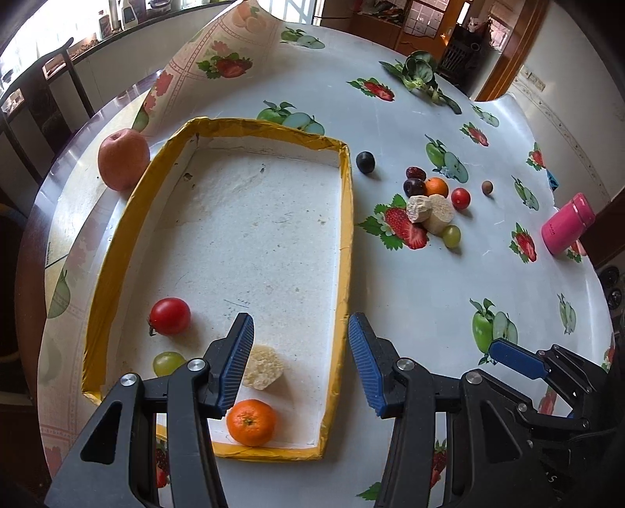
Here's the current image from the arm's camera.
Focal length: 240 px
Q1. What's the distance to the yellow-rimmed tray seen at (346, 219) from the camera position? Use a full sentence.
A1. Along the camera's viewing axis, the yellow-rimmed tray seen at (346, 219) is 20.8cm out.

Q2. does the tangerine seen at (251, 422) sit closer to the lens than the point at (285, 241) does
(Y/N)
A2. Y

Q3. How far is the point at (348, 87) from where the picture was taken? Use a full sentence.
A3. Looking through the camera, the point at (348, 87) is about 31.8cm away.

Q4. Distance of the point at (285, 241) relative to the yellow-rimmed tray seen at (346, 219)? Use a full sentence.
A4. A straight line from the yellow-rimmed tray seen at (346, 219) to the point at (285, 241) would be 5.9cm long.

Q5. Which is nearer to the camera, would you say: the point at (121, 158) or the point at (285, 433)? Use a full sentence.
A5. When the point at (121, 158) and the point at (285, 433) are compared by distance to the camera, the closer is the point at (285, 433).

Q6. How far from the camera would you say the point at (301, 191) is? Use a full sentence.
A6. In this image, the depth of the point at (301, 191) is roughly 24.9cm.

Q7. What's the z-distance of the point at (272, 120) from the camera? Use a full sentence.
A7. The image puts the point at (272, 120) at a depth of 28.5cm.

